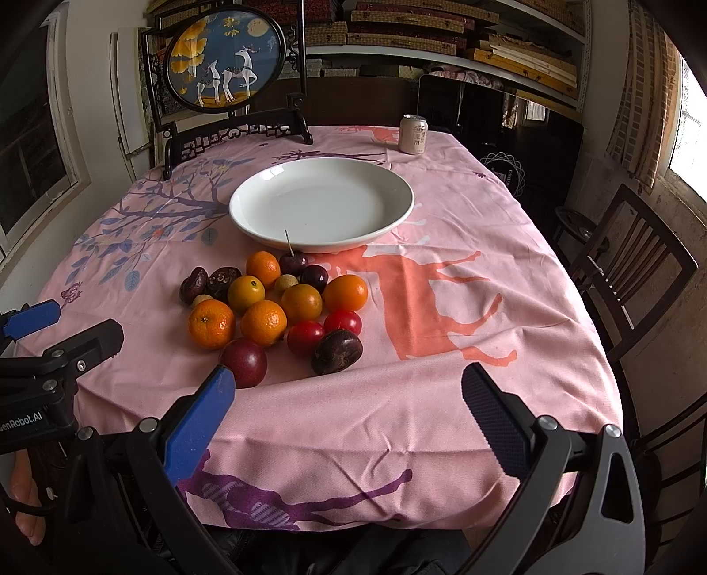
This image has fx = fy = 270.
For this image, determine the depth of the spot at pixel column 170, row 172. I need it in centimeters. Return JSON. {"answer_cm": 52.3}
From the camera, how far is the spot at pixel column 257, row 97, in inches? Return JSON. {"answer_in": 21.1}
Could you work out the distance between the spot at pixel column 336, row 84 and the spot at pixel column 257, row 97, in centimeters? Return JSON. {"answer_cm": 72.0}
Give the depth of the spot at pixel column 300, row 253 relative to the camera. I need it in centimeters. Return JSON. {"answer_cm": 27.8}
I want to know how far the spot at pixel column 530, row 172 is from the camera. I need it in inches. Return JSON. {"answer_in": 48.4}
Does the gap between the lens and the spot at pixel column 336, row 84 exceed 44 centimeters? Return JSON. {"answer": true}
